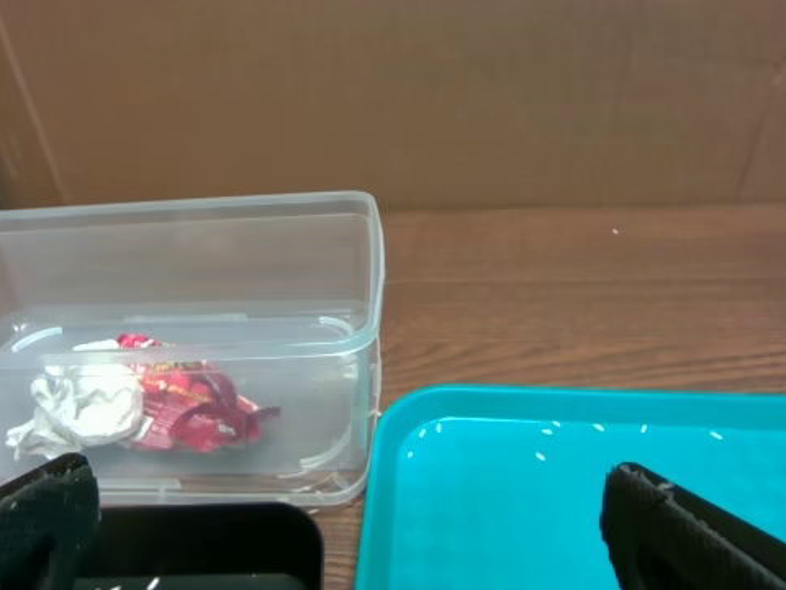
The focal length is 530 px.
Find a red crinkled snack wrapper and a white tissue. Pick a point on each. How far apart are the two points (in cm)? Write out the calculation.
Red crinkled snack wrapper: at (198, 417), depth ≈ 27.0 cm
White tissue: at (85, 410), depth ≈ 29.0 cm
Gap across the image ≈ 6.8 cm
Depth gap = 29.0 - 27.0 = 2.0 cm
Distance = √(gap across the image² + depth gap²) = √(6.8² + 2.0²) = 7.1 cm
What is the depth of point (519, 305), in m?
0.442
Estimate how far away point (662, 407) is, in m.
0.317
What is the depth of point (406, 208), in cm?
62.8
